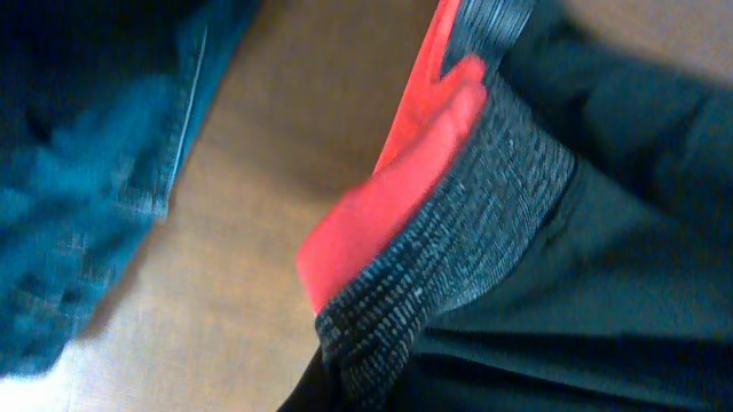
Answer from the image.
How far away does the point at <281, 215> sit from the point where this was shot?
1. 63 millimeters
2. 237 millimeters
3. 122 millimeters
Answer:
2
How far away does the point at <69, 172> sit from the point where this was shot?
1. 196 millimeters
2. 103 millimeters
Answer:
1
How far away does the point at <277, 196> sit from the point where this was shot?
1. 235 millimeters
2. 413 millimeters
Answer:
1
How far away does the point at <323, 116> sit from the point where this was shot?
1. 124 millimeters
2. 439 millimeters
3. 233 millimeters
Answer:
3
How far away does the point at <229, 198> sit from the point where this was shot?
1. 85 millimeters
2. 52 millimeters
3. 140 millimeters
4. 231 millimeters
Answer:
4
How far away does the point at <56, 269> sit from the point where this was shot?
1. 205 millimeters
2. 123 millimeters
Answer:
1
